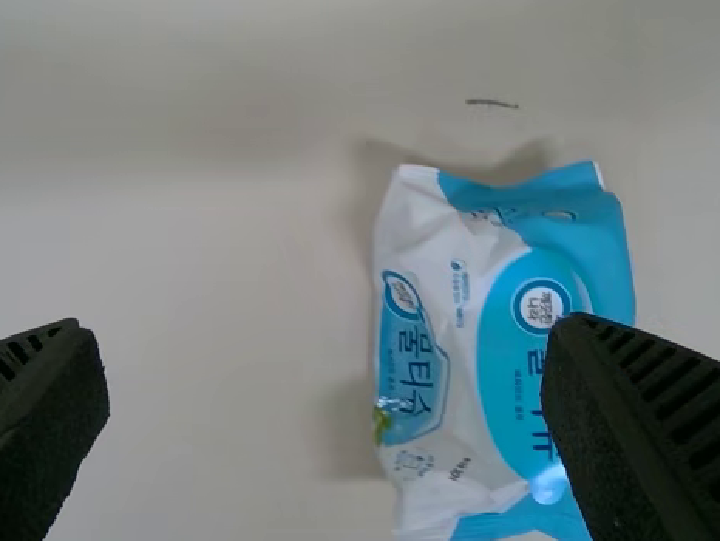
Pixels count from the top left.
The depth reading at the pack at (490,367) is 198 millimetres.
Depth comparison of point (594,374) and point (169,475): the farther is point (169,475).
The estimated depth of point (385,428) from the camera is 227 millimetres.
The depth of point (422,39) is 246 millimetres.
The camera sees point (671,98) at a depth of 267 millimetres.
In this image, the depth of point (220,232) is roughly 232 millimetres.
